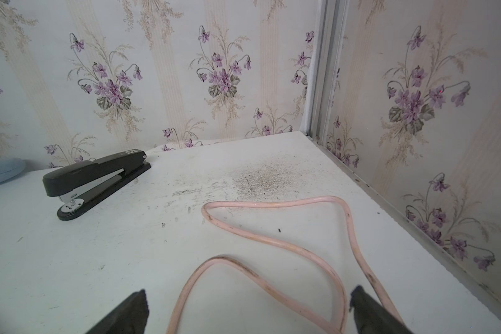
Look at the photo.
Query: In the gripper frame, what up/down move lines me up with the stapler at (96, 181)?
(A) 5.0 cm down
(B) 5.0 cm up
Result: (A)
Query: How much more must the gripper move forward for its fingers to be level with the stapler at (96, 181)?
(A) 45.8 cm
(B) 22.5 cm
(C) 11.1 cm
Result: (B)
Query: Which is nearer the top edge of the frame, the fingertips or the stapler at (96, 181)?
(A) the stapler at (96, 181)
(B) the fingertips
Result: (A)
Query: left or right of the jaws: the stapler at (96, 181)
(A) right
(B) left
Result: (B)
